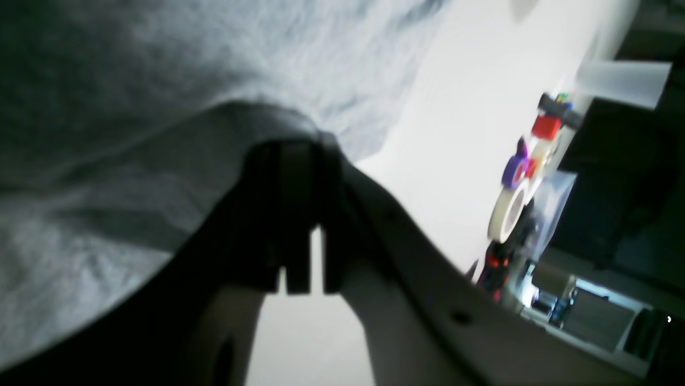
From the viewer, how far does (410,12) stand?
22.4 centimetres

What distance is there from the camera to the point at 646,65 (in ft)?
2.405

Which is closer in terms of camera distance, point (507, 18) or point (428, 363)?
point (428, 363)

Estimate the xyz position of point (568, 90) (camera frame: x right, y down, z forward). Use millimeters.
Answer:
(442, -202, 772)

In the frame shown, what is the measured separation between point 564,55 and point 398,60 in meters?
0.545

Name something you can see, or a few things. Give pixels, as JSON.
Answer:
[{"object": "cloth", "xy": [112, 64]}]

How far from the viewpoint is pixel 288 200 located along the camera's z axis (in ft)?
0.311

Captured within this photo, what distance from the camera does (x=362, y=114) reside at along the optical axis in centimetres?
22.7

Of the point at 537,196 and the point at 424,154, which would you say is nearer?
the point at 424,154

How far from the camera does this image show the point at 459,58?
1.092 ft

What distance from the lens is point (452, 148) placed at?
39.3cm

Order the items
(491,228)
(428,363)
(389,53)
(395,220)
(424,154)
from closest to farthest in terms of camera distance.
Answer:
(428,363)
(395,220)
(389,53)
(424,154)
(491,228)

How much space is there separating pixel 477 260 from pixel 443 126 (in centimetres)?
38.5

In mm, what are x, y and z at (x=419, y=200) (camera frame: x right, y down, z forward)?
(72, 7, 368)

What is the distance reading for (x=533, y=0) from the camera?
0.433 m

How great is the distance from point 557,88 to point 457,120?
415mm

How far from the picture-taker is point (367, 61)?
0.694ft

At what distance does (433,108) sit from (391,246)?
27.1cm
